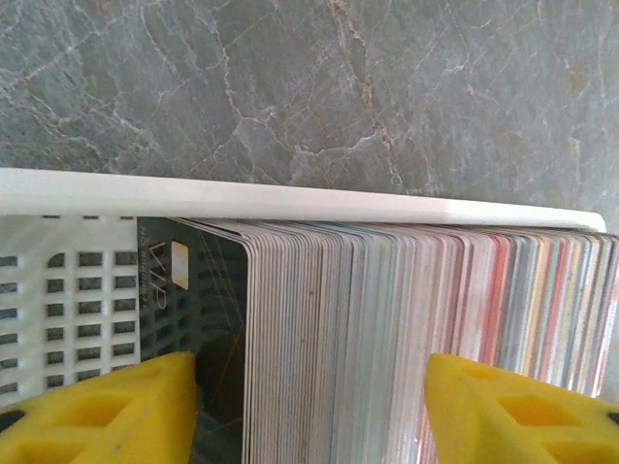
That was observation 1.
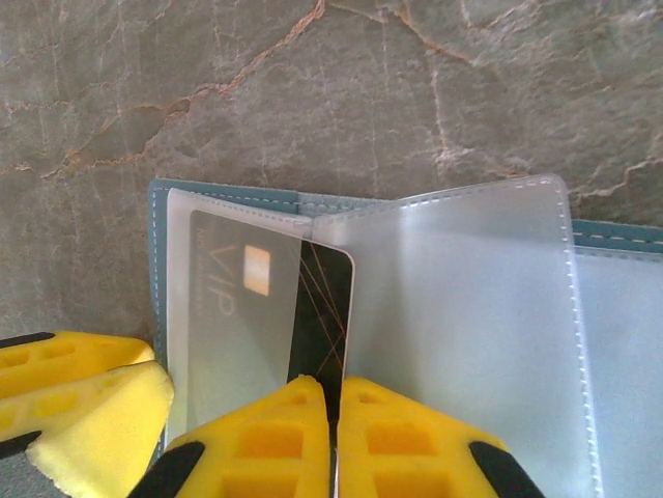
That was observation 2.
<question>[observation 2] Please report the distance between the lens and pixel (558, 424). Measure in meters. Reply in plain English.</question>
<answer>The distance from the camera to pixel (558, 424) is 0.073 meters.</answer>
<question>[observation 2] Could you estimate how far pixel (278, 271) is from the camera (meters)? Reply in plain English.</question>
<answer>Pixel (278, 271) appears at a camera distance of 0.094 meters.</answer>
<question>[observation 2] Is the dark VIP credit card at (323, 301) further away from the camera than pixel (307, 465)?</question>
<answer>Yes</answer>
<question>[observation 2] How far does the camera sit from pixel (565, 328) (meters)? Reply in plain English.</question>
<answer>Pixel (565, 328) is at a depth of 0.072 meters.</answer>
